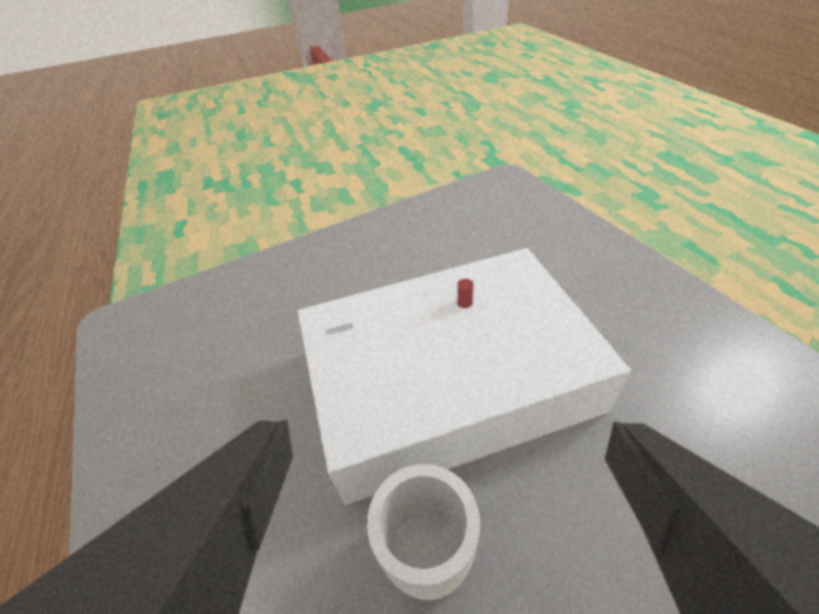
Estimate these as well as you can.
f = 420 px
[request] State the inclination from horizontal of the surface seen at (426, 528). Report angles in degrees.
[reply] 0
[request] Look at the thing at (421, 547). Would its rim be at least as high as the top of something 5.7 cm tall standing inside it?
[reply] no
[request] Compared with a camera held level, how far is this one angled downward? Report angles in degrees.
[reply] 46
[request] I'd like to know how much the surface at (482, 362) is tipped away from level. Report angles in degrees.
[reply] 0
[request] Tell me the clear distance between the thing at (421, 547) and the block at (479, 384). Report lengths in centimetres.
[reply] 0.9
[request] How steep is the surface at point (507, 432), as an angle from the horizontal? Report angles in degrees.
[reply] 90
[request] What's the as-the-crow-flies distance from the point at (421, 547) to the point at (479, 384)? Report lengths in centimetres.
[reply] 7.5
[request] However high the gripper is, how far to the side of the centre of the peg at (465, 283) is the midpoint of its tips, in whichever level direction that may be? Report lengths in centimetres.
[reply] 10.5
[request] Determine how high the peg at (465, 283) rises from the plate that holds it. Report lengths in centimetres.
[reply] 1.4
